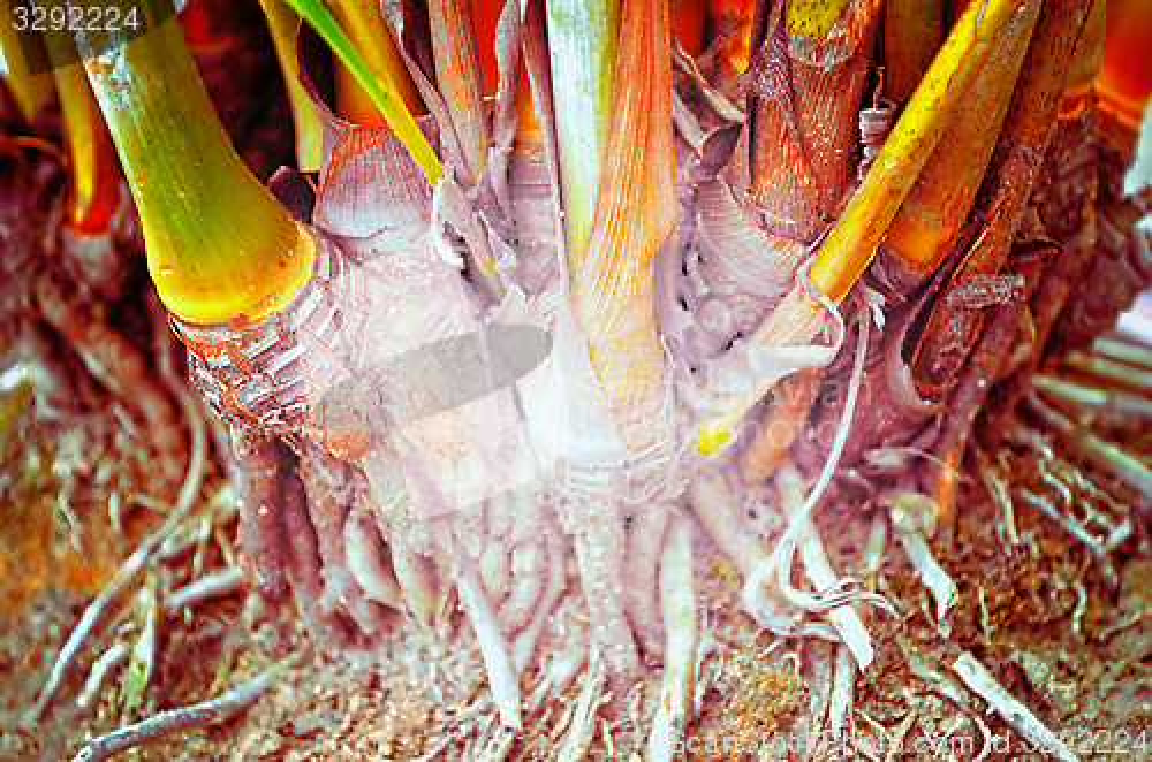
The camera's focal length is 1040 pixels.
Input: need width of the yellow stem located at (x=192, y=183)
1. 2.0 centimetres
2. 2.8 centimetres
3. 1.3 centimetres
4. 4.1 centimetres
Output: 4. 4.1 centimetres
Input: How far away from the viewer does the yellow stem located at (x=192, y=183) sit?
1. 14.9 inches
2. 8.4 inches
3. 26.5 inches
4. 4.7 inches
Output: 1. 14.9 inches
